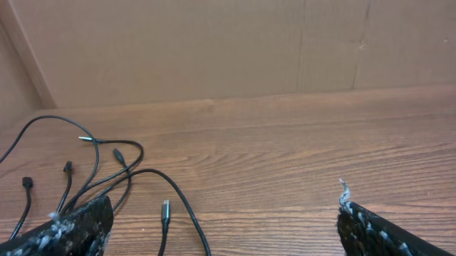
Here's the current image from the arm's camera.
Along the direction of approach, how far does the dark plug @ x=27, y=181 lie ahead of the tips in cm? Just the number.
22.4
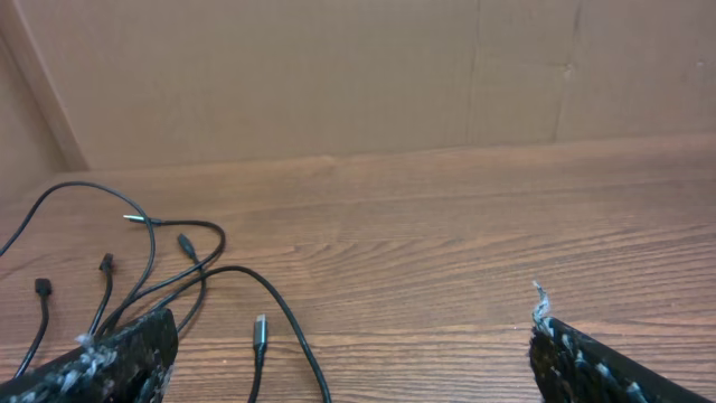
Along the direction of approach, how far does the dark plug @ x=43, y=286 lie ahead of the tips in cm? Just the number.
22.2
